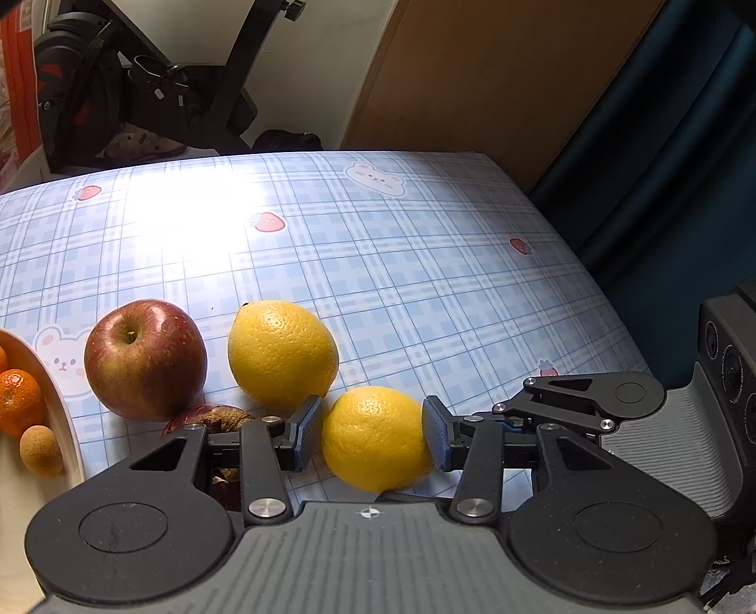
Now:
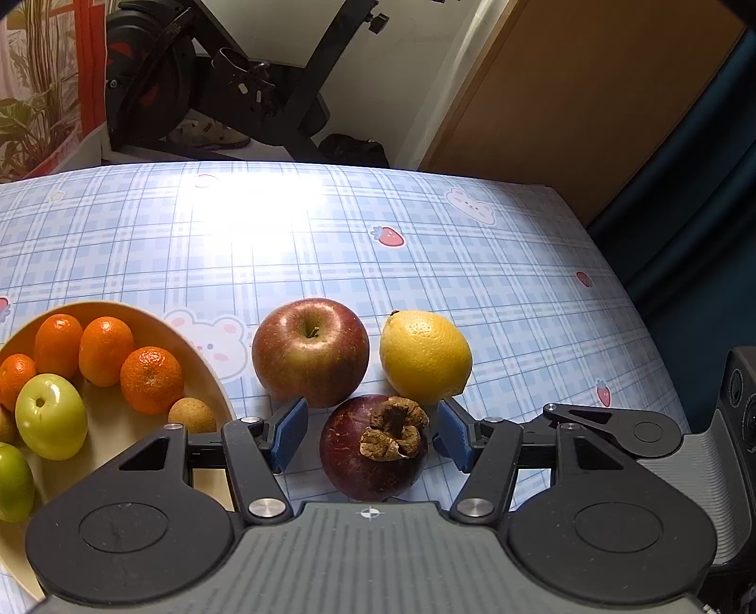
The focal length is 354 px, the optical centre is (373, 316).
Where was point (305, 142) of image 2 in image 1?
[236, 142]
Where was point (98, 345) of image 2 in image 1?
out of view
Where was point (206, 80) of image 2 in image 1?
[134, 91]
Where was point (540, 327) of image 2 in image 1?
[458, 304]
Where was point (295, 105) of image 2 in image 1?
[220, 105]
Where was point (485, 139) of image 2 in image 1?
[402, 109]
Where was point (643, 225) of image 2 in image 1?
[592, 183]
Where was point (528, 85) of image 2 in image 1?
[442, 45]
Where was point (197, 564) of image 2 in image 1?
on the gripper
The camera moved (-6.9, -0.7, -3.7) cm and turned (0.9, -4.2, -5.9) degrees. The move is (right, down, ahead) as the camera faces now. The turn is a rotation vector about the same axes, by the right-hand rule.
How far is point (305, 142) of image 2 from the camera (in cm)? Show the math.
Same point in image 1: (236, 142)
Lens distortion: too large to triangulate
Depth: about 83.8 cm
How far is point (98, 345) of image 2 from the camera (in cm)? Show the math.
Same point in image 1: out of view, so can't triangulate
Depth: about 14.4 cm
